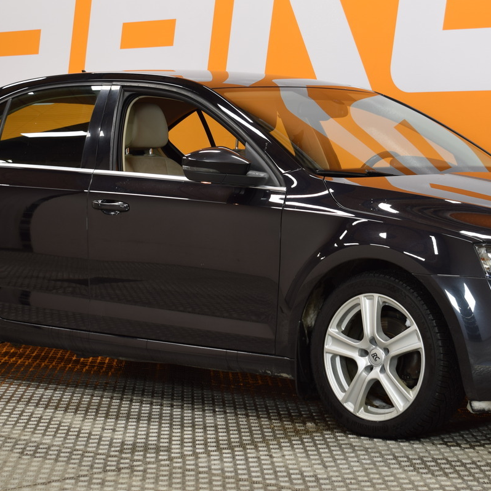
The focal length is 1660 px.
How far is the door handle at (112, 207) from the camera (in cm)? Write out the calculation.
Edge pixels: (91, 205), (129, 209)
Physical span ≈ 15.9 cm
Span in the image = √((129 − 91)² + (209 − 205)²) = 38 px
Distance = focal length × physical span ÷ span in the image = 1660 × 15.9 ÷ 38 = 694.6 cm
